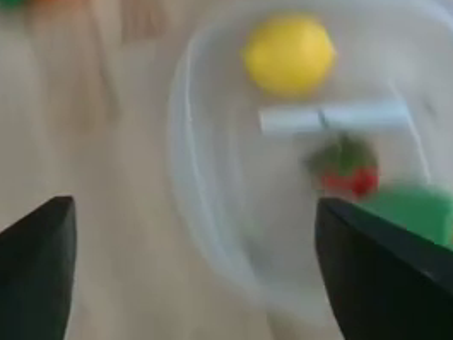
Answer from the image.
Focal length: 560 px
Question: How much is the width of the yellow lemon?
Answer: around 4.7 cm

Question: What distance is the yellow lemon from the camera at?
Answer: around 28.5 cm

